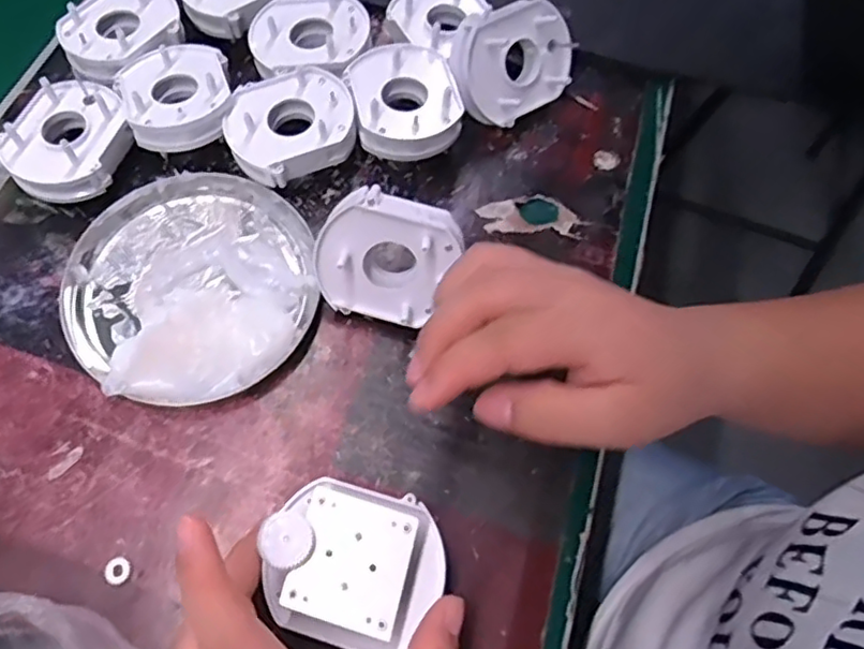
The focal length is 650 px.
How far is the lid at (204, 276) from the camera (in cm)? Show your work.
Edges: (59, 291), (319, 291)
Physical span ~ 13.2 cm
Span in pixels = 319 - 59 = 260 px
Distance = focal length * physical span / span in pixels = 650 * 13.2 / 260 = 33.0 cm
